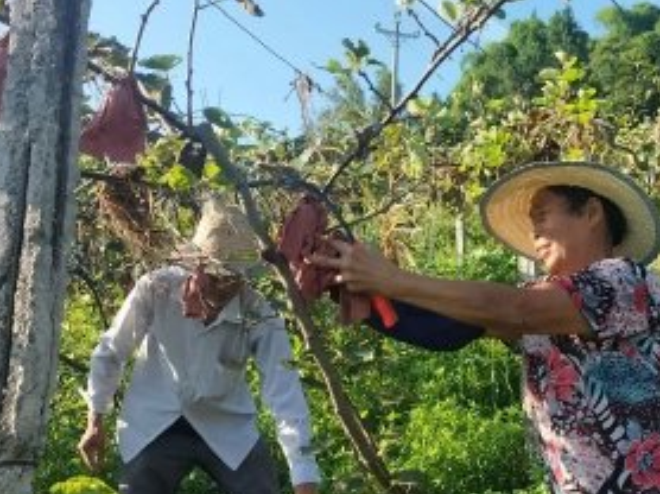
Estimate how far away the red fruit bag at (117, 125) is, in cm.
156.0
